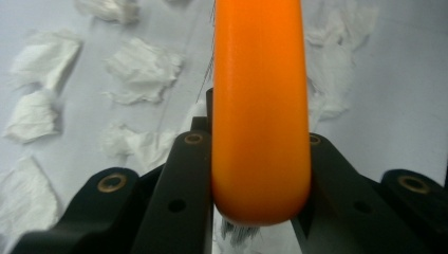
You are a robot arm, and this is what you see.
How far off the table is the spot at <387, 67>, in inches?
0
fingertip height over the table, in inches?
2
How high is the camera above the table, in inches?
6
